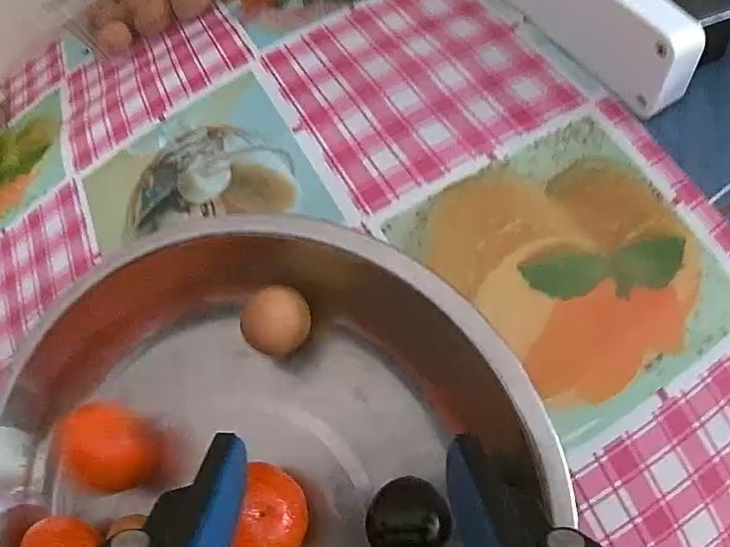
Question: In the actual world, the white box at (594, 12) is how far from the small brown round fruit at (275, 321)?
Answer: 20.0 centimeters

Question: Which one is deeper in the image, the dark plum or the small brown round fruit?
Answer: The small brown round fruit

Question: i wonder if the small brown round fruit is wider than 5.6 centimeters
Reply YES or NO.
Answer: NO

Question: Depth check: which is nearer the camera, the steel bowl or the white box?
Answer: The steel bowl

